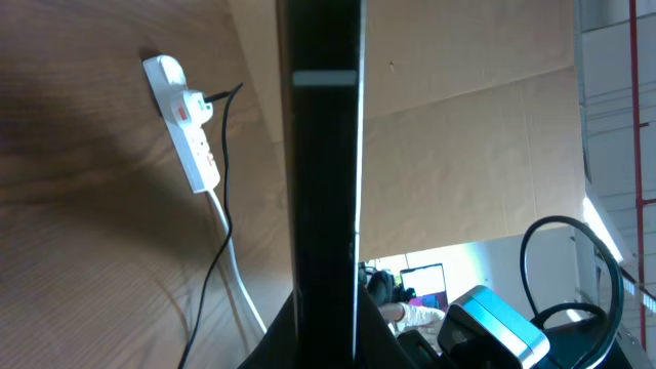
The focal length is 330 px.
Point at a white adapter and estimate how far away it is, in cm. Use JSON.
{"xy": [186, 109], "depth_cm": 46.7}
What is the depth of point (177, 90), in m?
0.482
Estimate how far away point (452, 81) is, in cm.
83.6
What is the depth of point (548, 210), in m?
0.894
